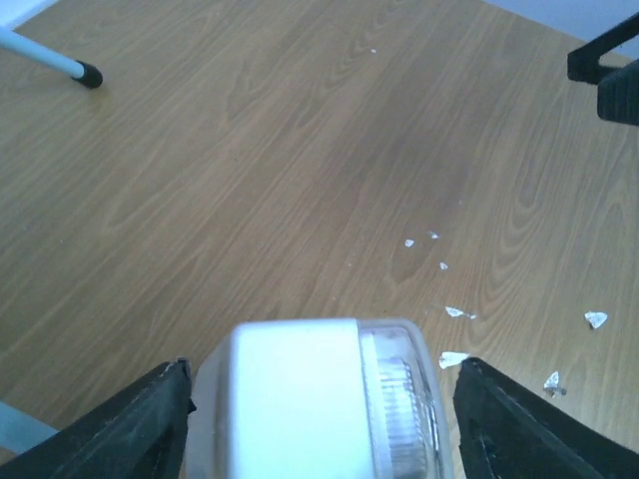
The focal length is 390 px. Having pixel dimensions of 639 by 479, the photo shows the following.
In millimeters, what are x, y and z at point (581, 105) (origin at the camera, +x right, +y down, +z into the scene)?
(268, -141, 394)

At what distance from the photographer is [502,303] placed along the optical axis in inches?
11.45

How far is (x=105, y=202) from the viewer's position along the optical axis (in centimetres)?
30.3

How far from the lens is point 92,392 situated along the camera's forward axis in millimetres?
243

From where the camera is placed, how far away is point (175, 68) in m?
0.37

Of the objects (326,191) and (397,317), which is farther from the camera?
(326,191)

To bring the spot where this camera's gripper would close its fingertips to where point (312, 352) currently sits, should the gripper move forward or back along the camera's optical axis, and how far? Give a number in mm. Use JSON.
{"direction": "back", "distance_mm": 25}

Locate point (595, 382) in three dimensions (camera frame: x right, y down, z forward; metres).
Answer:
(0.194, 0.097, 0.270)

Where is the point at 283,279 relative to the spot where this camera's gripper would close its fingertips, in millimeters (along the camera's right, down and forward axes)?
(-26, -8, 190)

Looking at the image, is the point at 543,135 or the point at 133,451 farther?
the point at 543,135

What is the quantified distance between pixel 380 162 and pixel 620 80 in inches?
8.05

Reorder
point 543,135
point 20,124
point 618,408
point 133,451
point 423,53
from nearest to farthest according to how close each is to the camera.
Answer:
1. point 133,451
2. point 618,408
3. point 20,124
4. point 543,135
5. point 423,53

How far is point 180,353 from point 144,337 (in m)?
0.03

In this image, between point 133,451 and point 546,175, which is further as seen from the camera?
point 546,175

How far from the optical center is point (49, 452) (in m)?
0.06

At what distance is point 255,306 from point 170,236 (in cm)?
8.6

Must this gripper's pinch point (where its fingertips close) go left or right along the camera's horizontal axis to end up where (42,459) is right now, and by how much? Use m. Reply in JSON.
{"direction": "left", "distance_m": 0.039}

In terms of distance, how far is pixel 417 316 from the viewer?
0.923ft

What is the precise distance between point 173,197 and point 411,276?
196 millimetres

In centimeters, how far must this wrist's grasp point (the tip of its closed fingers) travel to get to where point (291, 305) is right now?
18.4

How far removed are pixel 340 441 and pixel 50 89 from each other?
0.41 m

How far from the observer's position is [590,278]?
30.6 centimetres

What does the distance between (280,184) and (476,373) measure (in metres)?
0.26

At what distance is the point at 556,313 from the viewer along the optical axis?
0.954ft

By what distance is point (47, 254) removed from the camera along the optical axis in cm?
28.0

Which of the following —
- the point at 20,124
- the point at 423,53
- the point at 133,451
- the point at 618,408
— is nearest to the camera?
the point at 133,451

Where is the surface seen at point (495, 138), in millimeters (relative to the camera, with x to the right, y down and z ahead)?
(166, -99, 364)
